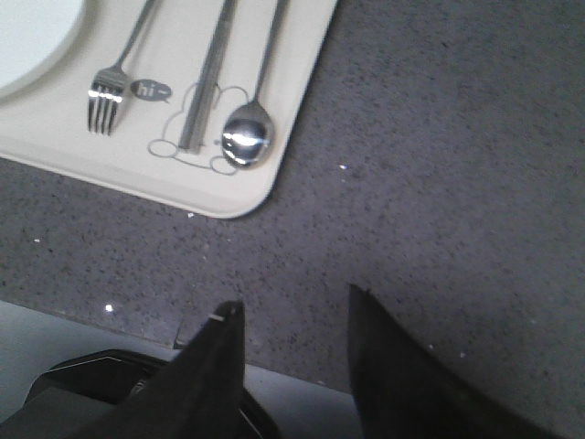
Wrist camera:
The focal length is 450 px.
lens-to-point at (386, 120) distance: 0.34 meters.
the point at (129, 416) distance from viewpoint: 0.07 meters.
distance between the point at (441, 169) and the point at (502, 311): 0.10 meters.
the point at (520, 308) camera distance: 0.29 meters.
